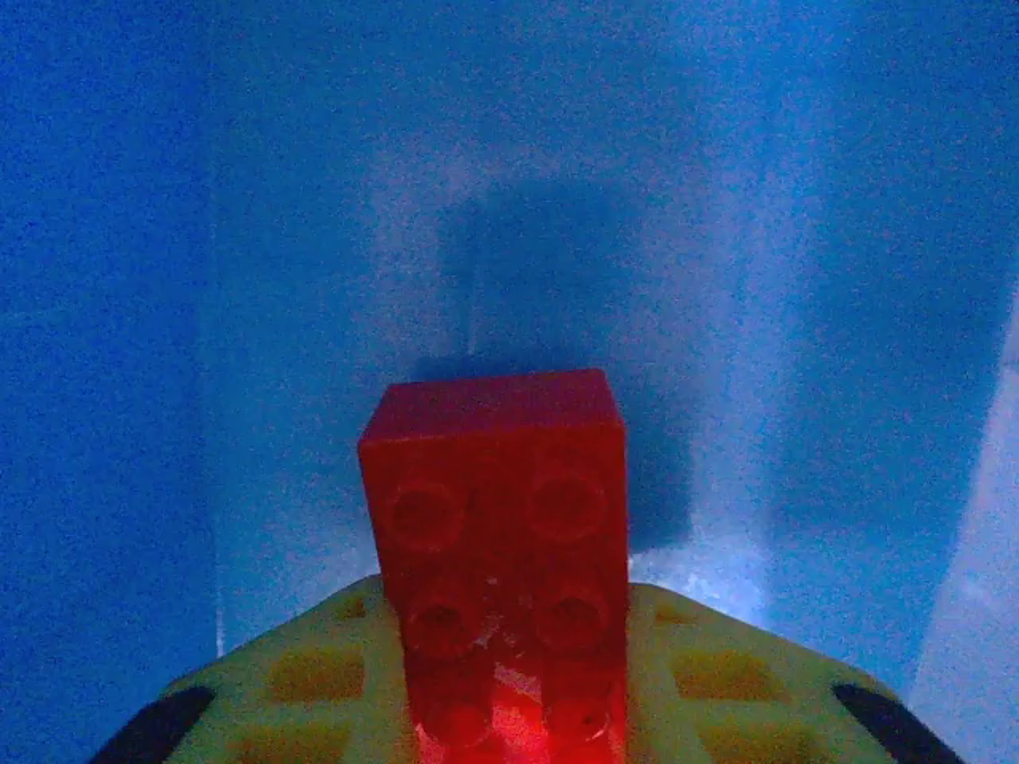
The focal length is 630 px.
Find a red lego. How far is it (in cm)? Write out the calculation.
Position in the image: (497, 476)
Edge pixels: (382, 572), (625, 566)
Apparent span = sqrt((625 - 382)^2 + (572 - 566)^2) = 243 px
Actual span: about 3.1 cm
Distance from the camera = focal length * actual span / apparent span = 630 * 3.1 / 243 = 8.0 cm
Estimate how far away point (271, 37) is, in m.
0.090
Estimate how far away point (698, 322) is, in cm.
9.7
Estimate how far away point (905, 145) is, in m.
0.090
